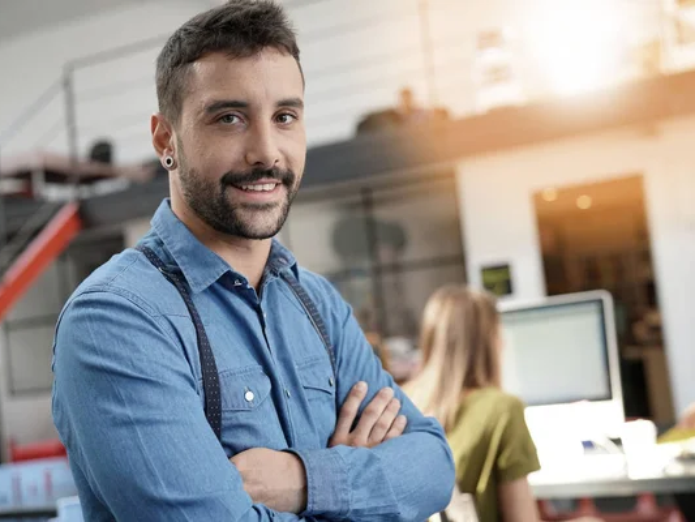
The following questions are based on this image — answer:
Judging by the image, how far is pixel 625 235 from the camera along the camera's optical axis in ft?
23.5

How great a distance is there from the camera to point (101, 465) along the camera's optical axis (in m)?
1.05

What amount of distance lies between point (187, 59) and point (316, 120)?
7.83 metres

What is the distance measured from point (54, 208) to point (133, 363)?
6724 mm

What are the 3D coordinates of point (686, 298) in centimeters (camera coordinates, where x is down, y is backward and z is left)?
(26, -628, -241)

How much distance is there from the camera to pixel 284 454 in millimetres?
1200

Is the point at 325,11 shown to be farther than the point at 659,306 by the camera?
Yes

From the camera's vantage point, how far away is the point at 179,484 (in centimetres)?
106

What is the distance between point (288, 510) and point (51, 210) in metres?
6.69

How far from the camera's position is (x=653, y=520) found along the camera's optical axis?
10.4 feet

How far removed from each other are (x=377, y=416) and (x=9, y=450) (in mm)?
9083

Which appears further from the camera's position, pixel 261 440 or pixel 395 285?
pixel 395 285

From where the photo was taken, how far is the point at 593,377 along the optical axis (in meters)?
2.82

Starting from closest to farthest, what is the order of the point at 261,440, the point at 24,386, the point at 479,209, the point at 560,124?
1. the point at 261,440
2. the point at 560,124
3. the point at 479,209
4. the point at 24,386

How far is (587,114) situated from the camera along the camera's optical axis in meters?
5.67

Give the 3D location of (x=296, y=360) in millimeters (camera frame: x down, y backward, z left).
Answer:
(148, -1303, 76)

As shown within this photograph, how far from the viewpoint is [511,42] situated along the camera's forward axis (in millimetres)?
7446

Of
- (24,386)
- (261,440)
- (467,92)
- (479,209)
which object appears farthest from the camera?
(24,386)

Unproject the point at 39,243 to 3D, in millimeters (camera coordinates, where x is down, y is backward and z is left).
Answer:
(-138, -6865, 2420)

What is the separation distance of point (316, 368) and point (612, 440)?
194 cm

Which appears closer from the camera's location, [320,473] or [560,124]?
[320,473]

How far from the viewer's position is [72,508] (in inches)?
59.1

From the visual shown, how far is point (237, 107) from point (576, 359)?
1.94m
